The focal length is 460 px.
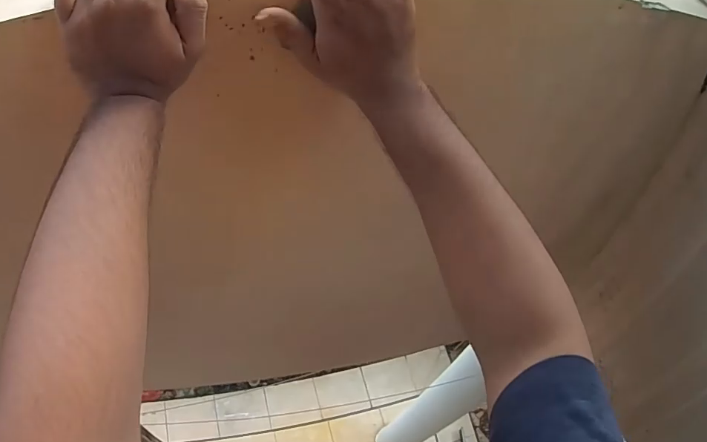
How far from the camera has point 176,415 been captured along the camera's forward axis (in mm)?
3222

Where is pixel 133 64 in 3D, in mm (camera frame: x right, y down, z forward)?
(-152, -112, 280)

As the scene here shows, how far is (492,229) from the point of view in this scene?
33.3 centimetres

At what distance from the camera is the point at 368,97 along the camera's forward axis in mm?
354

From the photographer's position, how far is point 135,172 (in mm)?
250

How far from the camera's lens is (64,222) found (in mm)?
209

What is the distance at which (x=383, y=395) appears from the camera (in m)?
3.506

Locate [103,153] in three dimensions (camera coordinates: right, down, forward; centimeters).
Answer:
(-15.0, -4.0, 24.3)

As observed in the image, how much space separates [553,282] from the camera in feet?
1.061

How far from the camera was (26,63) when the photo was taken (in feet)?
0.901

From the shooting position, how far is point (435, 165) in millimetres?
348

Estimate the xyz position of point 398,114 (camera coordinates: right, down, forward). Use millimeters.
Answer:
(37, -82, 352)
